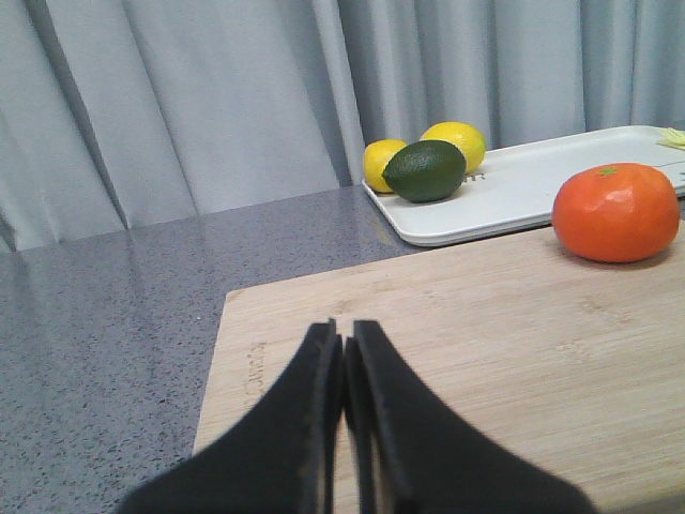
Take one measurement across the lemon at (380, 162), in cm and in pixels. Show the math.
Actual span ≈ 5.9 cm
Edges: (373, 188), (388, 139)
Apparent span = √((388 - 373)² + (188 - 139)²) = 51 px
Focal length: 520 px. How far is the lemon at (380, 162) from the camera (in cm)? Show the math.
Distance from the camera = focal length · actual span / apparent span = 520 · 5.9 / 51 = 60.2 cm
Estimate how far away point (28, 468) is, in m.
0.262
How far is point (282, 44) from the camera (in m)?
0.628
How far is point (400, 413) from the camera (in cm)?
7.8
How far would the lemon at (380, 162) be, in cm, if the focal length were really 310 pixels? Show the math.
Distance from the camera = focal length · actual span / apparent span = 310 · 5.9 / 51 = 35.9 cm
